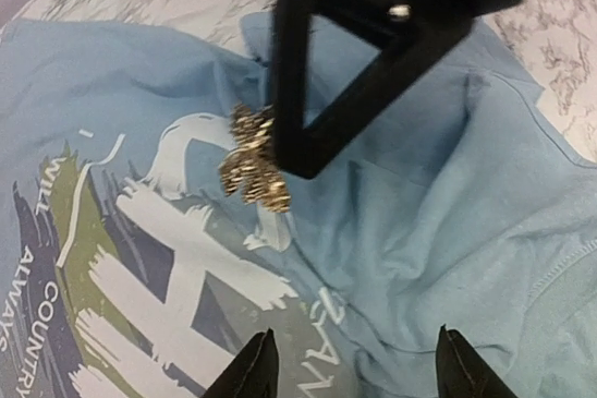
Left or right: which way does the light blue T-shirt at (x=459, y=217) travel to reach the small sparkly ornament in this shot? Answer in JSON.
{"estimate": "left"}
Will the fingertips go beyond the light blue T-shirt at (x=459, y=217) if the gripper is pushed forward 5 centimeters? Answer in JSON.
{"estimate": false}
